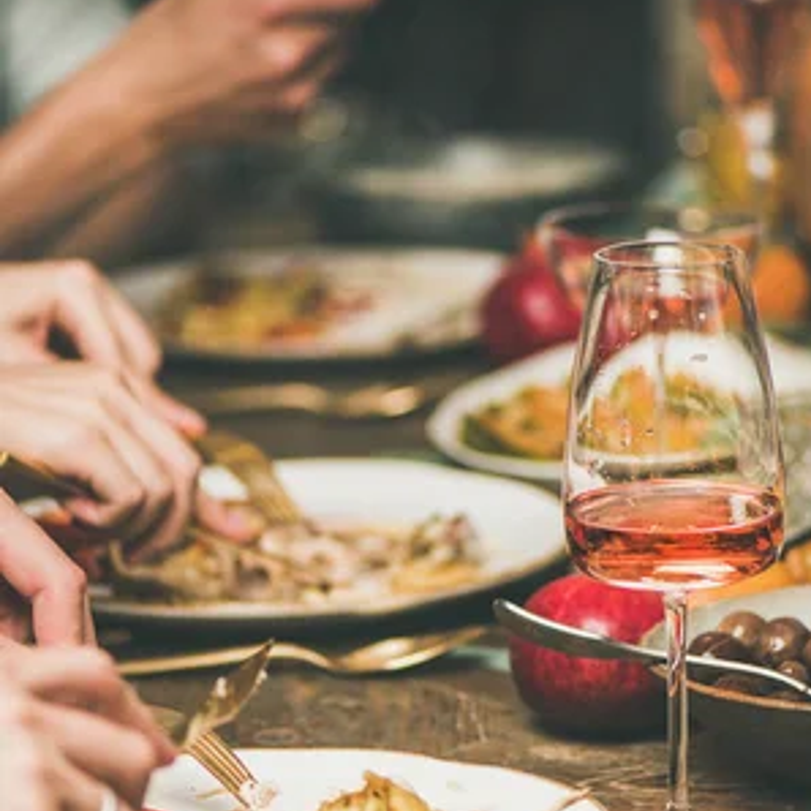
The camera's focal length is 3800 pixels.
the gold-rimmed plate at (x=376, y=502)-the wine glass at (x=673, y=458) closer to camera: the wine glass
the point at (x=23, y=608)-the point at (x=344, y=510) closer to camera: the point at (x=23, y=608)
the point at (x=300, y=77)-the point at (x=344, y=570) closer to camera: the point at (x=344, y=570)
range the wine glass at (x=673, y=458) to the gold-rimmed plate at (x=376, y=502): 1.7 ft
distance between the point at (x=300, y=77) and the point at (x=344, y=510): 1.9 ft
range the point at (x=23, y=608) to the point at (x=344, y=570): 0.9 ft
